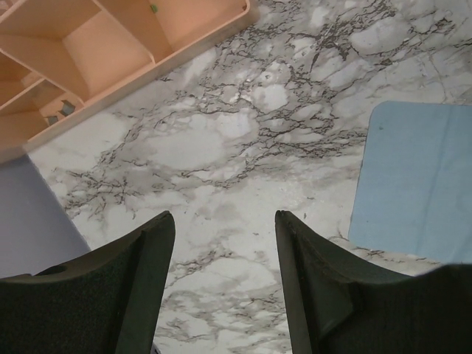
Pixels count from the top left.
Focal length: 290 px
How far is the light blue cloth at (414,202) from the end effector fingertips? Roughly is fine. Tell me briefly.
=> Roughly 20 cm.
